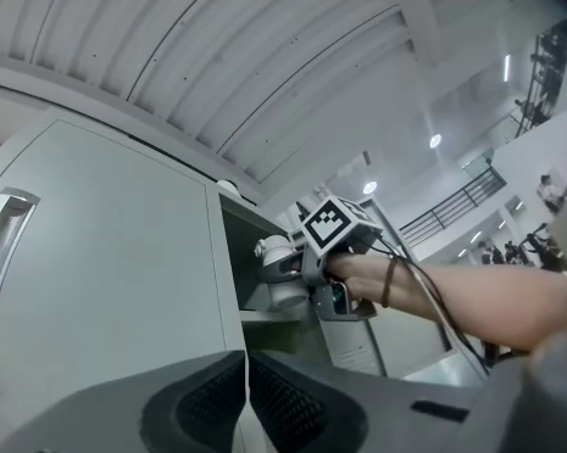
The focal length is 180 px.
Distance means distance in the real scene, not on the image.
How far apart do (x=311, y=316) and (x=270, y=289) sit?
18.0cm

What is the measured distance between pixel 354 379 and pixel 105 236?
0.212m

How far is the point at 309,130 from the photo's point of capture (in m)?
1.481

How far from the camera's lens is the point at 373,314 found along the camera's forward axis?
0.785ft

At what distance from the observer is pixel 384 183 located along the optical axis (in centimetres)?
538.7

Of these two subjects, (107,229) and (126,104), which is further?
(126,104)

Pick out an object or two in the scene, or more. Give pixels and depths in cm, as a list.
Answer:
- cup (287, 294): 28.3 cm

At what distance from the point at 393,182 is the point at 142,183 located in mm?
6409

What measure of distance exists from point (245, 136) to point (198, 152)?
40.1 cm

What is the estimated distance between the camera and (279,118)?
4.377 ft

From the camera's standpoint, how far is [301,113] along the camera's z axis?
1.355m

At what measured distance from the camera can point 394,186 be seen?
559.8 cm

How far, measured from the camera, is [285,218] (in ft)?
6.956

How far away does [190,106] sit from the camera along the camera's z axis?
3.410ft

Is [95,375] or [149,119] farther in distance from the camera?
[149,119]

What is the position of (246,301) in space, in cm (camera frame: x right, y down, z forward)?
(-11.0, 23.5, 53.5)

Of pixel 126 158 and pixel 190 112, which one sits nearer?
pixel 126 158

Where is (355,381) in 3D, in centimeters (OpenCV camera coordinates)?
(3.3, 6.1, 5.9)
